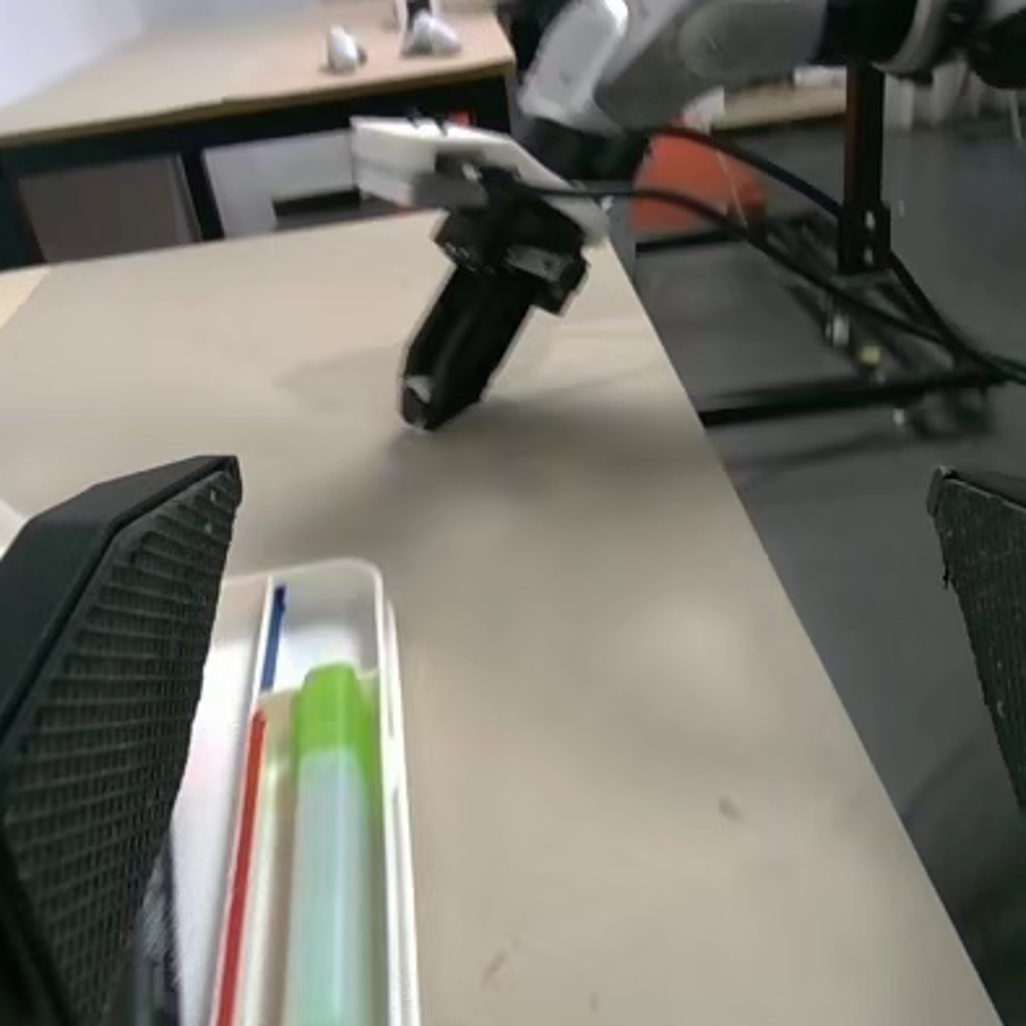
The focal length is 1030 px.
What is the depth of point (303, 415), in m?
0.512
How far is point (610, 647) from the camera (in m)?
0.330
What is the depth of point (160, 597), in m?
0.082
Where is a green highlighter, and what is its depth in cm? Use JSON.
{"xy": [329, 1016], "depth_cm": 22.1}
